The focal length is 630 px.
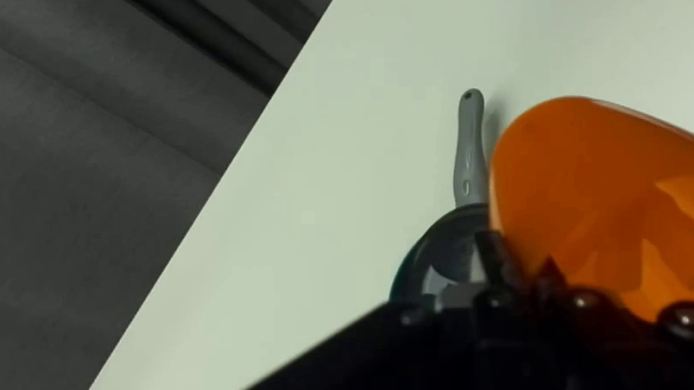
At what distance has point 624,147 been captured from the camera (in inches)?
6.91

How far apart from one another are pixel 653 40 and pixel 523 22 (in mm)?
108

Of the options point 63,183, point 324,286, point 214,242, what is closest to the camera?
point 324,286

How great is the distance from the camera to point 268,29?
1.16 m

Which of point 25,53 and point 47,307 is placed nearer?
point 25,53

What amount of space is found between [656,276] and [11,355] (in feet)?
4.00

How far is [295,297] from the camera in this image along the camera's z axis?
52.1cm

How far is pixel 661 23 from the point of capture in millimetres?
404

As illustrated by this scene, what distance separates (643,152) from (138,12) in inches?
37.50

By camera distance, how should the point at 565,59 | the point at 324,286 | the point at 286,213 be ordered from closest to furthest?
the point at 565,59 → the point at 324,286 → the point at 286,213

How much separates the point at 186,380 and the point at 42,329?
0.73m

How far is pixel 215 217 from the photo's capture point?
2.097 ft

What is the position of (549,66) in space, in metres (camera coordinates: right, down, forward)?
(0.146, -0.092, 0.448)

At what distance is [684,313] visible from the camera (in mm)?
117

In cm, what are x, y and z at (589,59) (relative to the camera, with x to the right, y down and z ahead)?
(16.8, -9.4, 42.9)

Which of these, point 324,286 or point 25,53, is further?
point 25,53

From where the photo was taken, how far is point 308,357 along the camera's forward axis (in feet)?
0.36

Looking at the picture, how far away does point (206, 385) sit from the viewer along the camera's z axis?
550 mm

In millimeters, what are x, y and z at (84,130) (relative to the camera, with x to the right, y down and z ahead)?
(-425, -105, 1058)

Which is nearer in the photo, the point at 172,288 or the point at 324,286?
the point at 324,286

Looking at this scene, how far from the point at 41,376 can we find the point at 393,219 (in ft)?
3.27

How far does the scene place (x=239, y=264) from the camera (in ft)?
1.92

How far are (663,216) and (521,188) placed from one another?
1.79 inches
